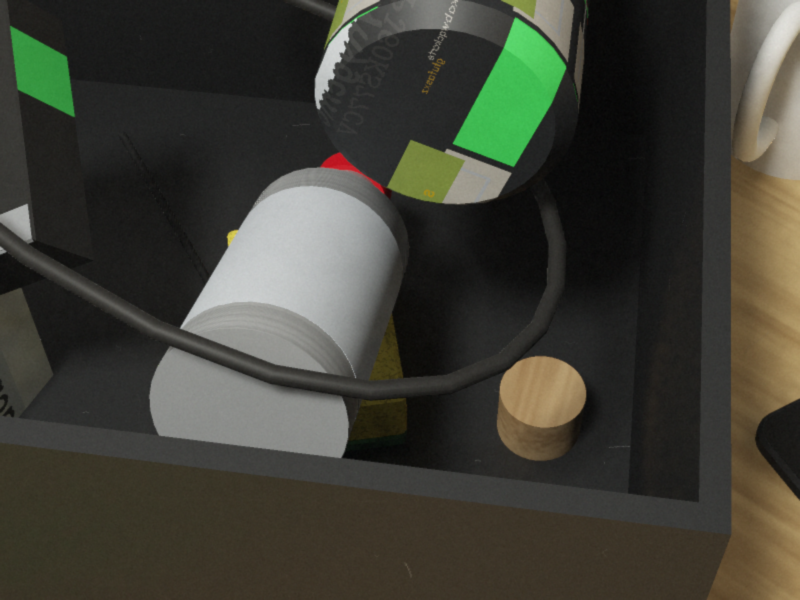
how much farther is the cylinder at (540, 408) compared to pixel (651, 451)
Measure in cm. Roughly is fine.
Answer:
That's about 7cm.
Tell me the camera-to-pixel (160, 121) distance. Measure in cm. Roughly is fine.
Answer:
Roughly 62cm from the viewpoint.
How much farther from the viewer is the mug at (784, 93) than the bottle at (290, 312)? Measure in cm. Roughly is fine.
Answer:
It's 17cm deeper.
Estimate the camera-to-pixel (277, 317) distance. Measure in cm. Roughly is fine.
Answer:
Somewhere near 38cm.
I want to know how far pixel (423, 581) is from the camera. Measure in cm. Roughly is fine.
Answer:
The depth is 34cm.
